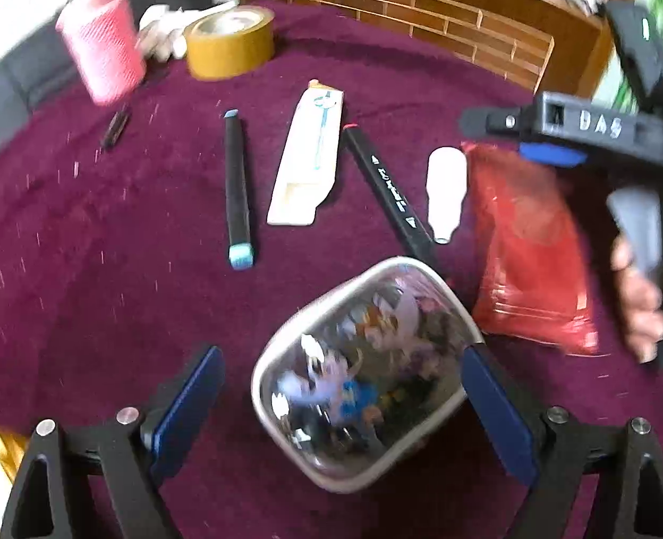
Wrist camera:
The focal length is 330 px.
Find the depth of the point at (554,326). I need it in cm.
14.2 cm.

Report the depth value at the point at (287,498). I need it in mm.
Estimated at 122 mm.

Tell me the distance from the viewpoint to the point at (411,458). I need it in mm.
It's 131 mm away.

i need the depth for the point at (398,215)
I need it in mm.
It's 190 mm away.

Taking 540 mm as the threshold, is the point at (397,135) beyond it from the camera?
no

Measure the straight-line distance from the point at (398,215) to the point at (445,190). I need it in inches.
Approximately 1.3 in.

